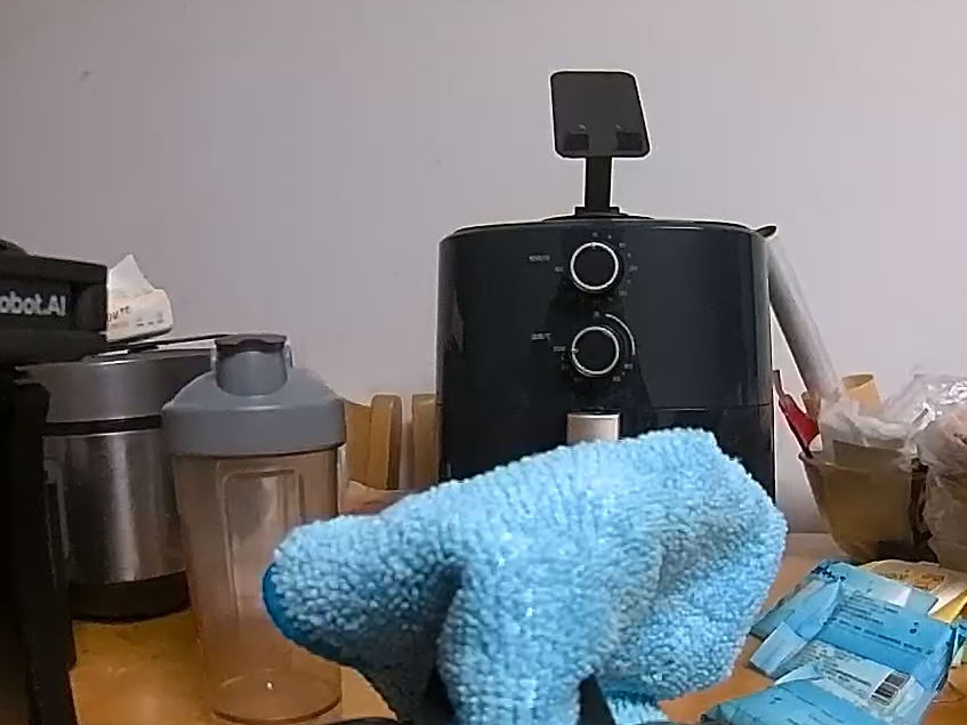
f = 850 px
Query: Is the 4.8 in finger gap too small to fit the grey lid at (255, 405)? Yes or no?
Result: No.
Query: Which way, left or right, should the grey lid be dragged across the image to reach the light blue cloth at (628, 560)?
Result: right
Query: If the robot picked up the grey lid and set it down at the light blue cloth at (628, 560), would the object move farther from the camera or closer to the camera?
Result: closer
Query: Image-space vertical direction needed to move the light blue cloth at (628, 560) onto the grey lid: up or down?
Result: up
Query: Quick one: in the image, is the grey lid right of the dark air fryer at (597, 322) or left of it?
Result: left
